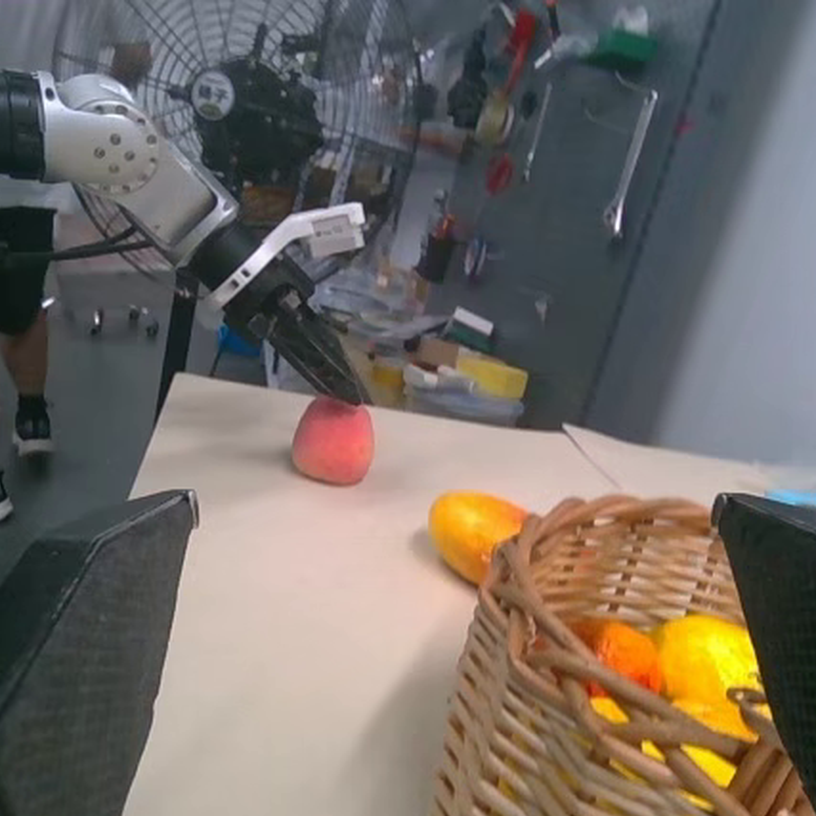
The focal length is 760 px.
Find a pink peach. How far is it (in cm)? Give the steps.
Position in the image: (333, 438)
Endpoints: (297, 431), (373, 452)
Apparent size = sqrt((373 - 297)^2 + (452 - 431)^2) = 79 px
Actual size: about 5.4 cm
Depth = focal length * actual size / apparent size = 760 * 5.4 / 79 = 51.9 cm
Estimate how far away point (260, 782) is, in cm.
26.2
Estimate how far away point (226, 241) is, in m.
0.455
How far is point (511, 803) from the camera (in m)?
0.193
